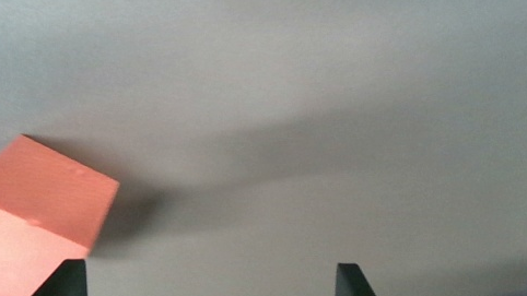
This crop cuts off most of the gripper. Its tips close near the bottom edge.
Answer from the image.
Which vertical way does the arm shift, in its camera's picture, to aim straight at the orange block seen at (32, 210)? Up.
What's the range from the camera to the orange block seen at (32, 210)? 18.8 centimetres.
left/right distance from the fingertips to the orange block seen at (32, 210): Left: 8.2 centimetres.
